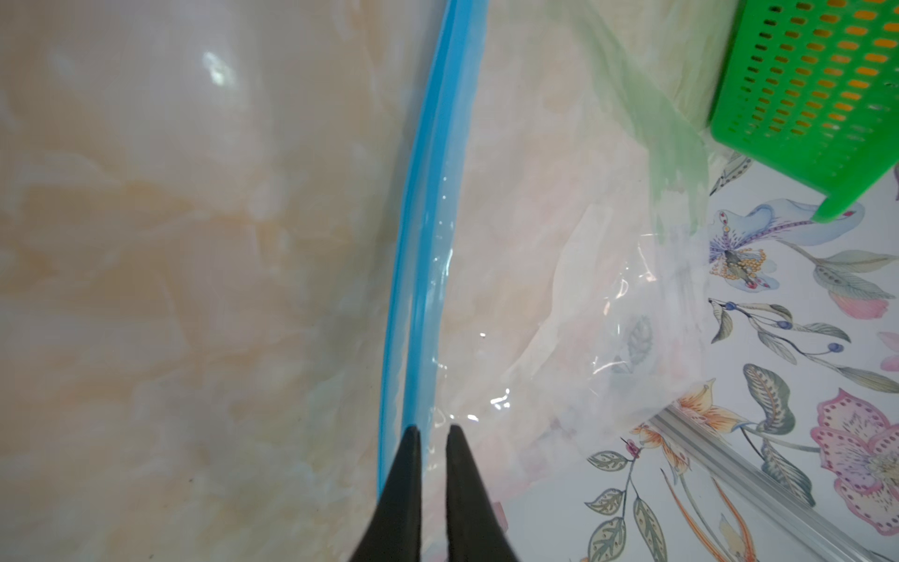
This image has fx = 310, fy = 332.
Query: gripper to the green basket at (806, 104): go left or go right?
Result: right
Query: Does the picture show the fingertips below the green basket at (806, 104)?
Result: yes
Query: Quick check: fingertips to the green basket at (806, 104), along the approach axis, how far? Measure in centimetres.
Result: 14.9
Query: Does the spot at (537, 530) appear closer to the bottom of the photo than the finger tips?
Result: yes
